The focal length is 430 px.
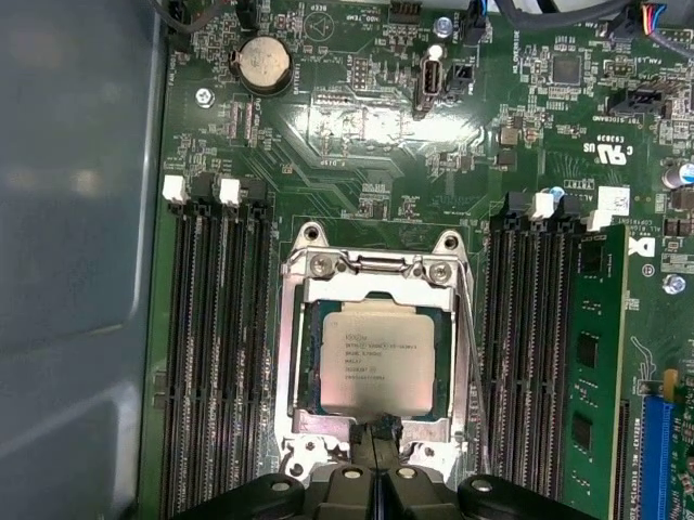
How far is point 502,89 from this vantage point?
175 millimetres

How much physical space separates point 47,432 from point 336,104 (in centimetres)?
14.9

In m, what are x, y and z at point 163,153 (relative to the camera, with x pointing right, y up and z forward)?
(-0.074, 0.046, 0.173)

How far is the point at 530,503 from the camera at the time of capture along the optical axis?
0.092 metres

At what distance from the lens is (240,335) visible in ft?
0.558

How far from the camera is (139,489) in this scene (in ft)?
0.556

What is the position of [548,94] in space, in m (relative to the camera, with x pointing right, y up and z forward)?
(0.083, 0.071, 0.176)

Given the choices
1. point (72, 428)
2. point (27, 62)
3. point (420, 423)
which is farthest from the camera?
point (420, 423)

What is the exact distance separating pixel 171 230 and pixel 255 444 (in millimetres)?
91

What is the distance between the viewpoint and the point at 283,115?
0.570ft

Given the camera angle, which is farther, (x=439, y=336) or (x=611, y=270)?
(x=439, y=336)

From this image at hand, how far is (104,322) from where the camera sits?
0.473 ft

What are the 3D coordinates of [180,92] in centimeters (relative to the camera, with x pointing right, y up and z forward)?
(-6.7, 7.0, 17.3)

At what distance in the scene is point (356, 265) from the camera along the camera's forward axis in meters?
0.167

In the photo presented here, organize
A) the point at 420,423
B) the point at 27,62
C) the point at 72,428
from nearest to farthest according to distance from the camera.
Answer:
the point at 27,62
the point at 72,428
the point at 420,423

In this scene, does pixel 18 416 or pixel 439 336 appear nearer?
pixel 18 416

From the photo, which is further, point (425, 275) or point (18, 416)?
point (425, 275)

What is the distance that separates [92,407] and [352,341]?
0.092m

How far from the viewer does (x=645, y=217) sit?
175mm

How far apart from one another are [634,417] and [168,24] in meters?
0.238

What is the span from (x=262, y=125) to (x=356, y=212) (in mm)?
52

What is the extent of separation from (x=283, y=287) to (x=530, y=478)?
125mm

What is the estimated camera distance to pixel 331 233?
17.3 centimetres
